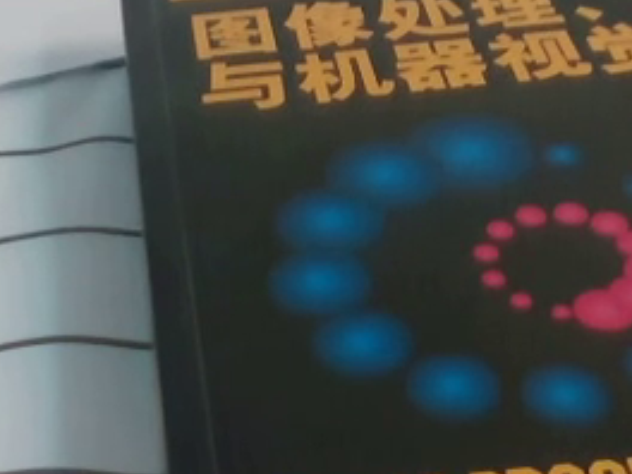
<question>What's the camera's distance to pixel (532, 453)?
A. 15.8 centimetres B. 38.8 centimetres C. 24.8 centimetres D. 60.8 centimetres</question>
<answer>C</answer>
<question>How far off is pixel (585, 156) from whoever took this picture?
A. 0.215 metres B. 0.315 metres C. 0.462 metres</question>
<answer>B</answer>
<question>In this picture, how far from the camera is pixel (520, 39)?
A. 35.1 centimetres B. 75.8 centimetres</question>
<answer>A</answer>
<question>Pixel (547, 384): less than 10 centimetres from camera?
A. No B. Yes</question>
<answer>A</answer>
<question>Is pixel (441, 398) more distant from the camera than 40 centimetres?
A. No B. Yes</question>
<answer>A</answer>
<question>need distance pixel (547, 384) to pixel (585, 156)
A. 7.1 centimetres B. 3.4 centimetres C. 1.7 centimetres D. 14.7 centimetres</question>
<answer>A</answer>
